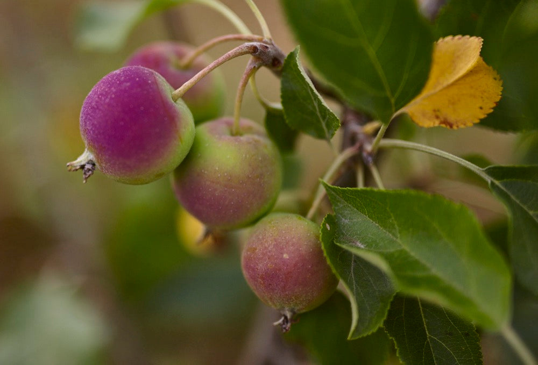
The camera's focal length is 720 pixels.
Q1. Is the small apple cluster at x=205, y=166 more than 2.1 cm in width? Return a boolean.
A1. True

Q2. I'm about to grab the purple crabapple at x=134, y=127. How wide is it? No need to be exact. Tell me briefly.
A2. About 3 cm.

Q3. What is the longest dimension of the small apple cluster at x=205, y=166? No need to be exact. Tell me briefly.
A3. Around 9 cm long.

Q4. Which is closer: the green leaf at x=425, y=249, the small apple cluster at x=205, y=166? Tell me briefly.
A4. That would be the green leaf.

